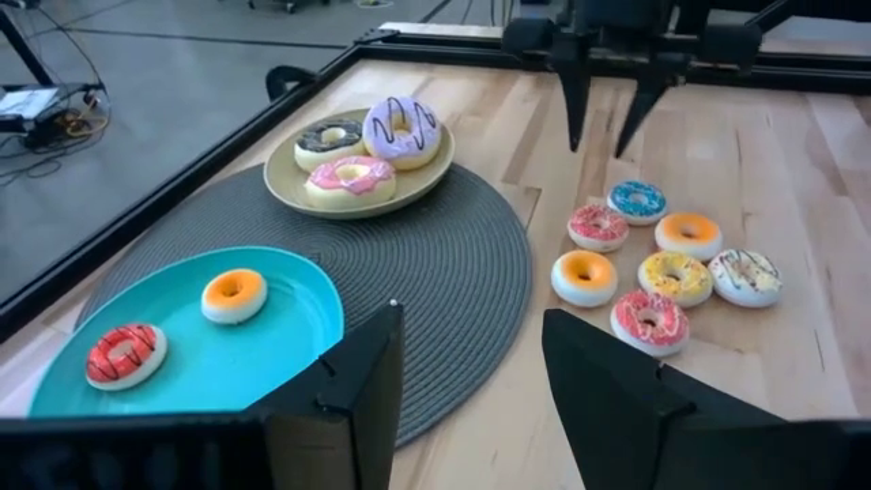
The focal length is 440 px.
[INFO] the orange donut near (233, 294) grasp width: 0.047 m
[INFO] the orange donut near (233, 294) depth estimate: 0.342 m
